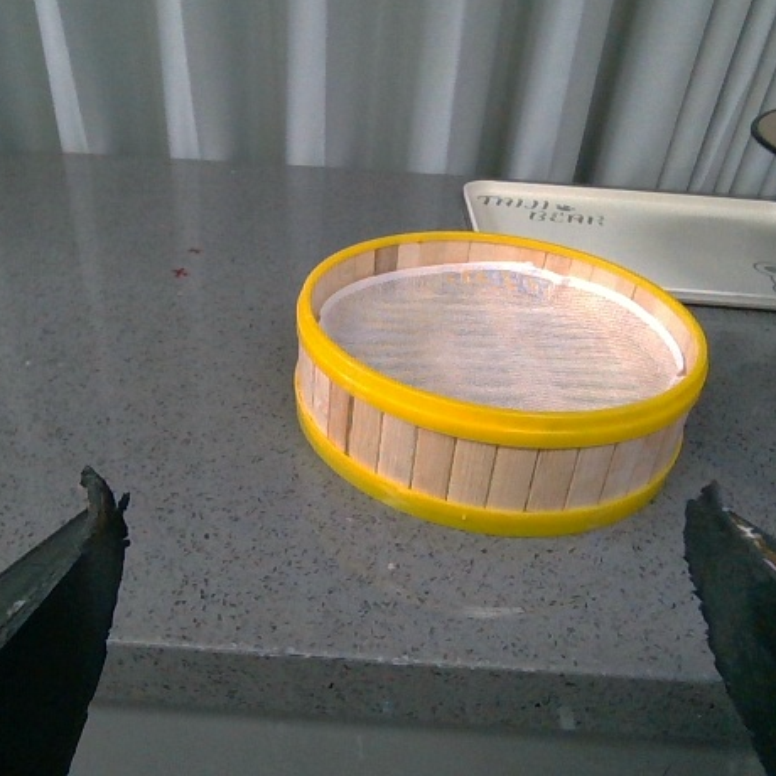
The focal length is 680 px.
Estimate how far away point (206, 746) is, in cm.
27.9
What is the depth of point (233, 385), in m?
0.411
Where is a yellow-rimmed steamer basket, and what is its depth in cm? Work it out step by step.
Pixel: (461, 463)
Endpoints: (298, 356), (687, 411)
Size in pixels = √((687 - 298)² + (411 - 356)²) = 393 px
Real size ≈ 18.8 cm
Distance = focal length · real size / size in pixels = 680 · 18.8 / 393 = 32.5 cm
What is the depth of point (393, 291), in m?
0.452
